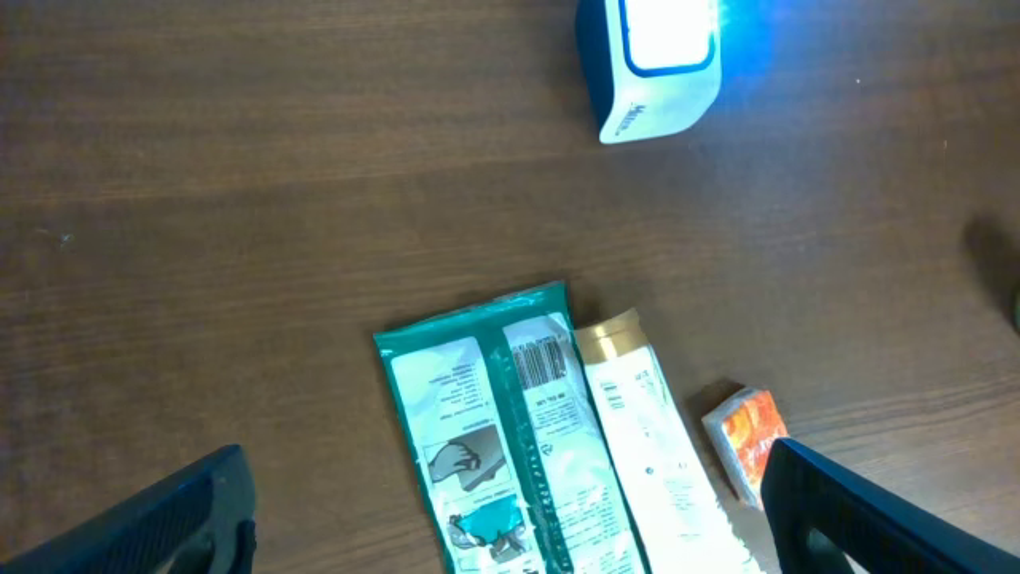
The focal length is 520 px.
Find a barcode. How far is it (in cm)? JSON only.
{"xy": [539, 361], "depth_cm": 37.2}
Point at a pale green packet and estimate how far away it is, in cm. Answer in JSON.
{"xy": [518, 485], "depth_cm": 35.1}
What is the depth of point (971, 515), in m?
0.444
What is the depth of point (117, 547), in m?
0.063
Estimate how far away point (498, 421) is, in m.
0.356
